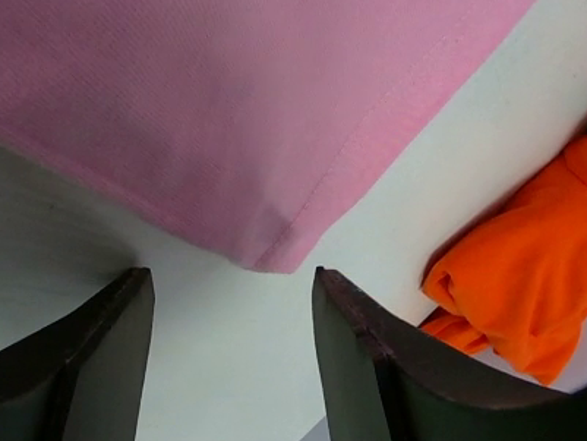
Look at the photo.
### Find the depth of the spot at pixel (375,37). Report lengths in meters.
0.138 meters.

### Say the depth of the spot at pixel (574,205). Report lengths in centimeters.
30.0 centimeters.

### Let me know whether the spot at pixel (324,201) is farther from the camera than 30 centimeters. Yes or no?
No.

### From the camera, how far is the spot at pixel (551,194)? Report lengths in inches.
11.9 inches.

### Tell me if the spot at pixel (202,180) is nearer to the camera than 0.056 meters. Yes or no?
No.

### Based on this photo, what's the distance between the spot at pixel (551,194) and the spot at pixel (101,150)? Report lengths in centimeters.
25.7 centimeters.

